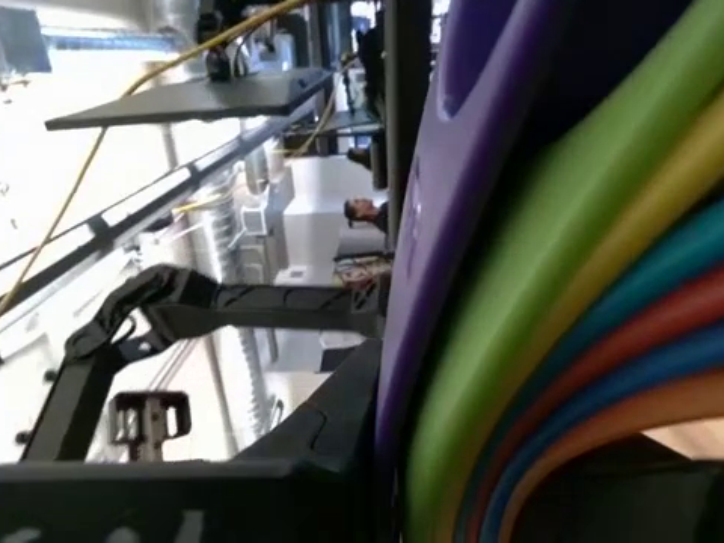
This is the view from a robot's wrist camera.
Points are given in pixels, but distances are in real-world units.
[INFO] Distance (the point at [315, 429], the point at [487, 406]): 2.3 cm.
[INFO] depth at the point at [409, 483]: 7.2 cm.
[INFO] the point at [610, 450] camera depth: 5.9 cm.
